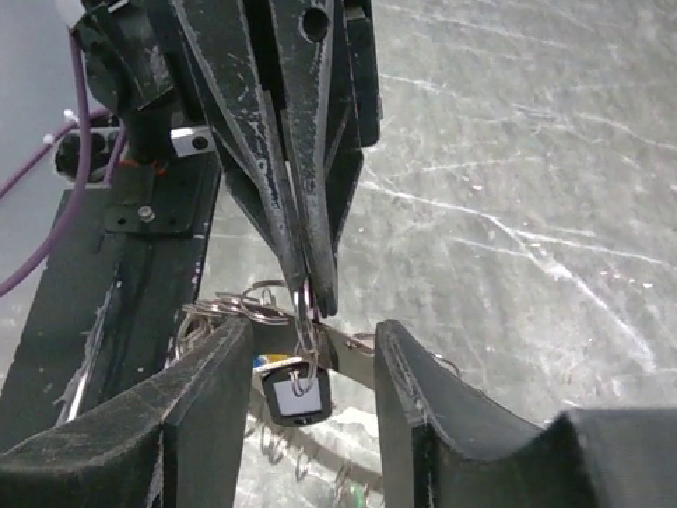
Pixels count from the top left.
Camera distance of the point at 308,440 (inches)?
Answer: 14.8in.
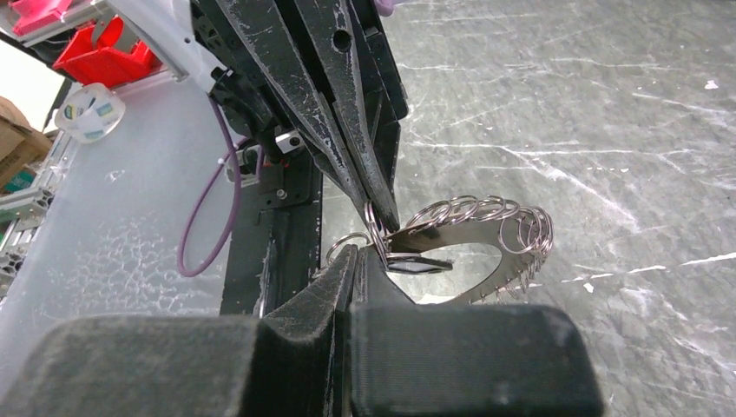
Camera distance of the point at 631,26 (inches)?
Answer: 17.8in.
